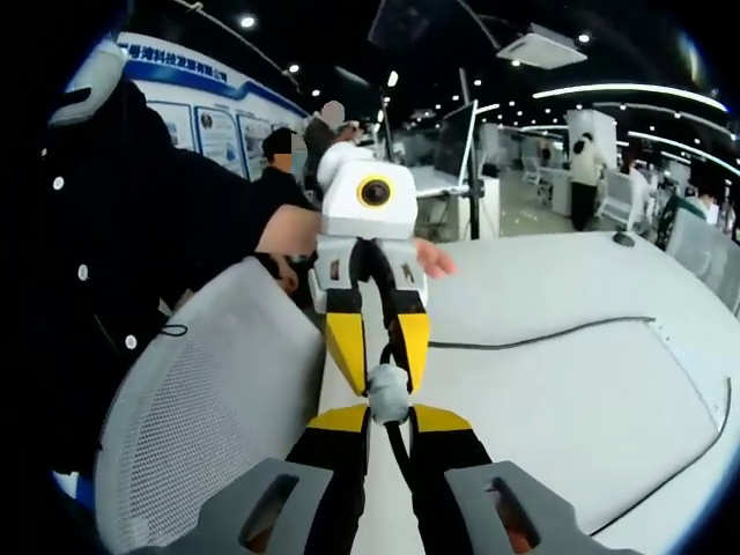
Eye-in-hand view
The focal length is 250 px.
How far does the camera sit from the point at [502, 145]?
About 3.93 m
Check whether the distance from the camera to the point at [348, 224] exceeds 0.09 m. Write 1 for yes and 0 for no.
1
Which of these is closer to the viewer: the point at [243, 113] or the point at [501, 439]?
The point at [501, 439]
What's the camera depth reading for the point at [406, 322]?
About 0.16 m
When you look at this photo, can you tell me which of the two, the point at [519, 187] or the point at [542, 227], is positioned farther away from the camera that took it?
The point at [519, 187]
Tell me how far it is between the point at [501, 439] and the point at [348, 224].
About 0.26 m
